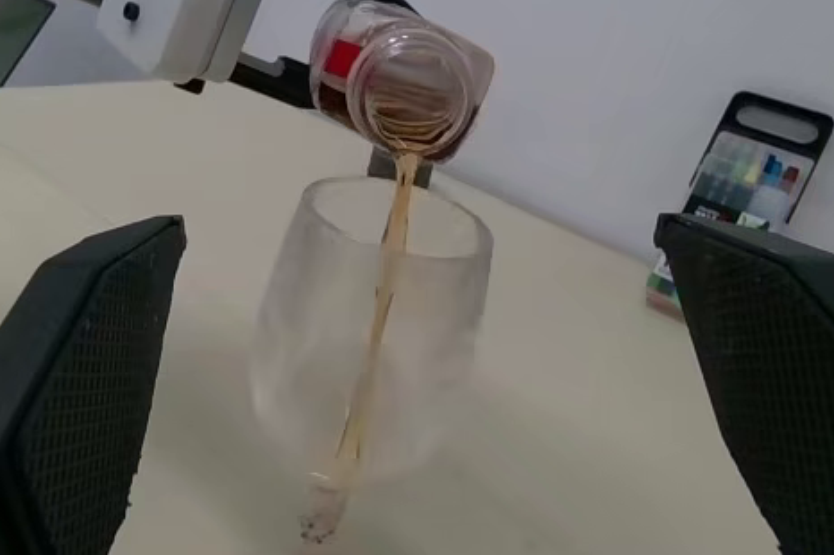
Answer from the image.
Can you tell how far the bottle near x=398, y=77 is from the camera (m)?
approximately 0.208 m
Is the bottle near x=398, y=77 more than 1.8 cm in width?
yes
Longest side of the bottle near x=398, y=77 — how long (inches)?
approximately 2.3 in
